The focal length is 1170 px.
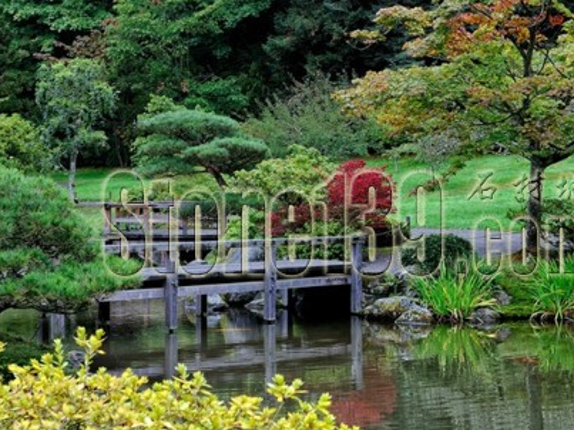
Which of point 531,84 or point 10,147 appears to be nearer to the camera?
point 531,84

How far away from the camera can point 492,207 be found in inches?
890

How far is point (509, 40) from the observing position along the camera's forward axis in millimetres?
15199

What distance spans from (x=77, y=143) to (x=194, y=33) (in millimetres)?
9402

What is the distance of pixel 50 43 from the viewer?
1326 inches

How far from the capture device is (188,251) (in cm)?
1972

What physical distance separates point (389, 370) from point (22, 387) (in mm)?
7429

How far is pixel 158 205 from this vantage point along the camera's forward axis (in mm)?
19405

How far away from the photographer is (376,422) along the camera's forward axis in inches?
363

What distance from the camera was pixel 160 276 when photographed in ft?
46.3

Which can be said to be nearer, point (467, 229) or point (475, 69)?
point (475, 69)

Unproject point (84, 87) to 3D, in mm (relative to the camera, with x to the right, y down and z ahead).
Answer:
(-4200, -2653, 24510)

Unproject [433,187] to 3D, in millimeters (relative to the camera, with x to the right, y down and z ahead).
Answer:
(2003, -378, 15906)

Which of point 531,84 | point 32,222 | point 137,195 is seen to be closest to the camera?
point 32,222

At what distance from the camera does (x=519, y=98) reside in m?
14.6

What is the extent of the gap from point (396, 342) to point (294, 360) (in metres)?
1.51

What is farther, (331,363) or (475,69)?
(475,69)

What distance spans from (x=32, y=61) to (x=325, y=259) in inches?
868

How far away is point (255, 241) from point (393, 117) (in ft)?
7.94

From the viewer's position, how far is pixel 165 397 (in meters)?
4.42

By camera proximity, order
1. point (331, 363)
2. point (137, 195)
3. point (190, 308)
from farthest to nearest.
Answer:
point (137, 195) → point (190, 308) → point (331, 363)

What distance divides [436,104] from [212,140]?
4.89 m

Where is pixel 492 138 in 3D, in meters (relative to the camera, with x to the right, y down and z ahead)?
(2.64, -0.98, 14.94)
